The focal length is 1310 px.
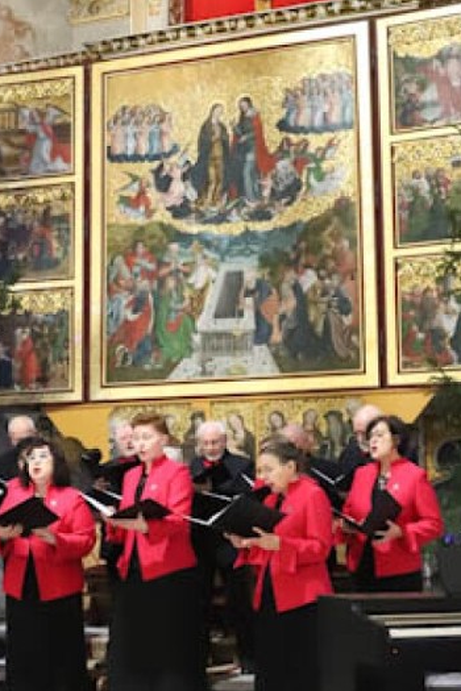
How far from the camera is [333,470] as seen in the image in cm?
966

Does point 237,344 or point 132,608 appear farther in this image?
point 237,344

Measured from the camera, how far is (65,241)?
14.2m

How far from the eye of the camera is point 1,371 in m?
14.1

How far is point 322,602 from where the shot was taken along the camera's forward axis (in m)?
5.30

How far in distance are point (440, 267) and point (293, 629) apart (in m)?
6.01

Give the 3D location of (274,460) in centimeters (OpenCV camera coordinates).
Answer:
(23, 60, 685)

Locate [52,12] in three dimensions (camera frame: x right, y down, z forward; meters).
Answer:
(-2.26, -4.20, 16.60)

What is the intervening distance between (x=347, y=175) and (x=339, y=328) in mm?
1573

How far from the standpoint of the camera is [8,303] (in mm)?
13837

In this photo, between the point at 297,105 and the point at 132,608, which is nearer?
the point at 132,608

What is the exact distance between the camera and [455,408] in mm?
11314

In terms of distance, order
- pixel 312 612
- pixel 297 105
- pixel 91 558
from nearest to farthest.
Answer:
pixel 312 612
pixel 91 558
pixel 297 105

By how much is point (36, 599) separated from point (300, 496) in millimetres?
1751

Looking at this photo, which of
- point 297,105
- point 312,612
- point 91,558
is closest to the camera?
point 312,612

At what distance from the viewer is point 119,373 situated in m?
13.8

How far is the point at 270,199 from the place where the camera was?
1367 centimetres

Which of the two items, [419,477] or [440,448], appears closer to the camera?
[419,477]

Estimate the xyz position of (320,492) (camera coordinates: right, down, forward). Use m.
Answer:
(0.48, 0.79, 6.96)

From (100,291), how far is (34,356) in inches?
39.2

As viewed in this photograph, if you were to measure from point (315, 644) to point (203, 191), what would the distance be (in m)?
7.90

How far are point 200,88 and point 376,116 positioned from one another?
6.52ft

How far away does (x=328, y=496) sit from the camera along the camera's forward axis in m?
8.22
